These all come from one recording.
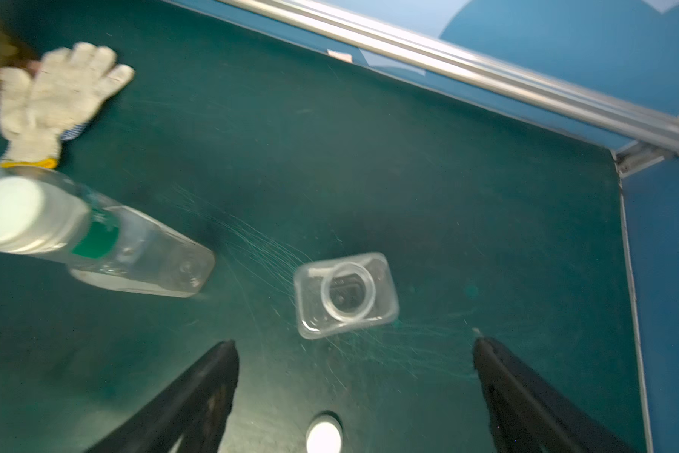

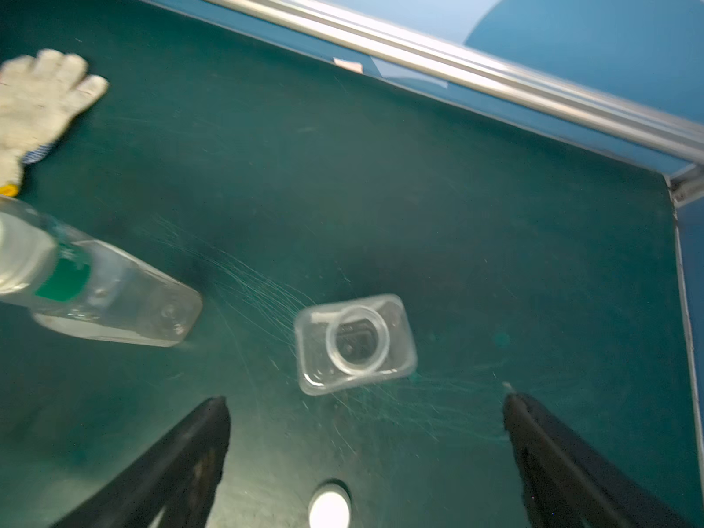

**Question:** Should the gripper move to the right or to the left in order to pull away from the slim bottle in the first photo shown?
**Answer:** right

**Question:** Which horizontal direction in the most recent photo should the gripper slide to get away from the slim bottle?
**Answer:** right

